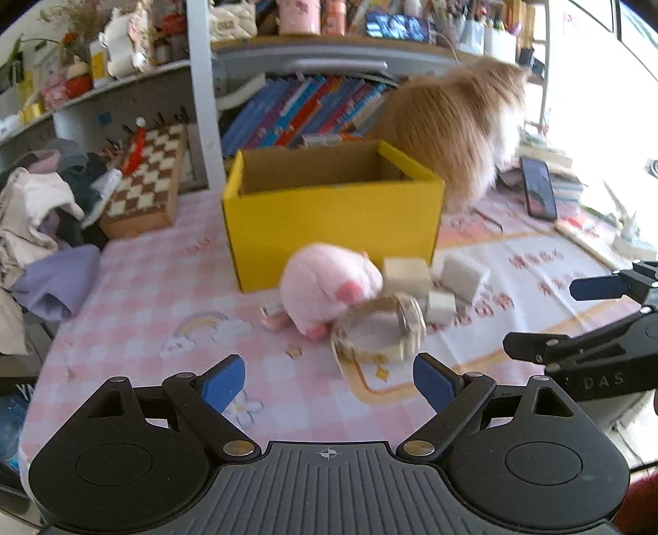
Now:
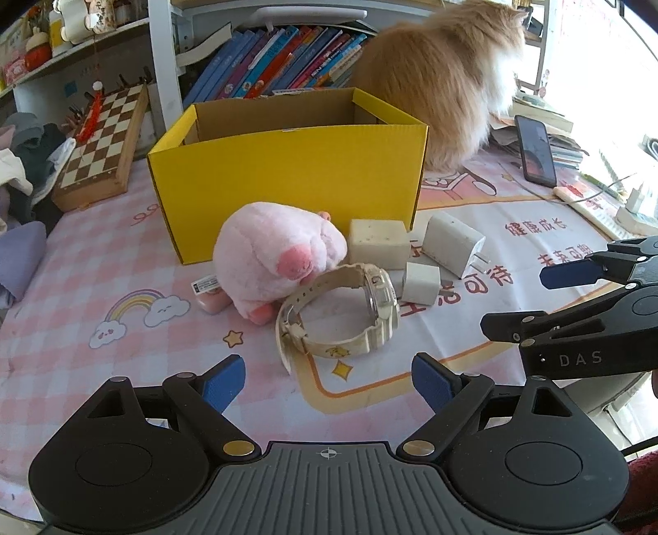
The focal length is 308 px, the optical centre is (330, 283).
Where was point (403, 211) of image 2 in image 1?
[425, 251]
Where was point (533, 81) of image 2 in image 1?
[537, 119]
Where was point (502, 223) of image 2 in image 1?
[506, 257]
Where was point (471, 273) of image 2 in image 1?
[480, 299]
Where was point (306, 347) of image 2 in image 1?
[355, 355]
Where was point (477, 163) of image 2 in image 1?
[486, 203]
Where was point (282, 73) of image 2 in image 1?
[311, 120]
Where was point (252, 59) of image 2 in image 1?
[283, 105]
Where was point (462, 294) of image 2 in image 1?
[472, 316]
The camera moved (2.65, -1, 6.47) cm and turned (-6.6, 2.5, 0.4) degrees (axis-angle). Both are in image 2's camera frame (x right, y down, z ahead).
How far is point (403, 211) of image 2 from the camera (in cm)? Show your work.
Same point in image 1: (425, 251)
Lens distortion: small
With the camera's turn undone = (425, 251) rotated by (6.6, -2.5, -0.4) degrees = (412, 215)
Disparity in x = 412 - 403 = 9 px, too small to triangulate
Depth ≈ 29.0 cm
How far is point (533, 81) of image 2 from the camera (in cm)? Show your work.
Same point in image 1: (537, 119)
Lens distortion: too large to triangulate
Depth ≈ 58.5 cm
